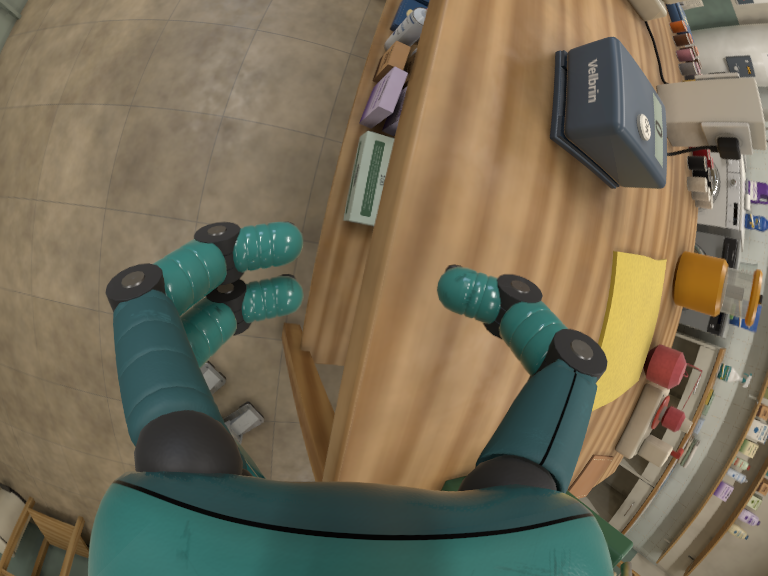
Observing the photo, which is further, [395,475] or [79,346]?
[79,346]

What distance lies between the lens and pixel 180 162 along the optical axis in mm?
734

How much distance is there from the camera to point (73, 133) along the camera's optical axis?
54.4cm

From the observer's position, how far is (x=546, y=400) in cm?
6.2

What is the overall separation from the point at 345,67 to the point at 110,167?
827 millimetres

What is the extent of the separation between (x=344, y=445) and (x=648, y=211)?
18.35 inches

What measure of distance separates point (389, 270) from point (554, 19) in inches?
12.06

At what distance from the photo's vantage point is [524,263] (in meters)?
0.23

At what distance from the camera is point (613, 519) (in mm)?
1362

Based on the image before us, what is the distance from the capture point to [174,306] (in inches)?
2.61

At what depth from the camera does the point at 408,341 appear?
0.661 ft

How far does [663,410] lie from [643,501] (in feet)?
6.27

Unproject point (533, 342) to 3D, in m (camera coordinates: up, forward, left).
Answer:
(-0.017, 0.087, -0.046)

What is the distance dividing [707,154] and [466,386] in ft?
2.41

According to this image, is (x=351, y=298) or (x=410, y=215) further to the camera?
(x=351, y=298)

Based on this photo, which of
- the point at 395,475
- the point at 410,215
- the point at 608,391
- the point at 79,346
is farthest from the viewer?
the point at 79,346

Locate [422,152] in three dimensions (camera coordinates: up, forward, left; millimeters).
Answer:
(83, 176, -24)

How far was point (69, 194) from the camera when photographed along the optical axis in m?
0.59

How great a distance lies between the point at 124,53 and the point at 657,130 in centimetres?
131.3

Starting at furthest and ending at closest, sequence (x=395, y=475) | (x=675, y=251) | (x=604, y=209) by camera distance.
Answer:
(x=675, y=251) > (x=604, y=209) > (x=395, y=475)

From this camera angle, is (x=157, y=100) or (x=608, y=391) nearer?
(x=608, y=391)

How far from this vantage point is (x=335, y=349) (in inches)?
32.07

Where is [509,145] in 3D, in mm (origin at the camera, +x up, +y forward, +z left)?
(105, 199, -93)
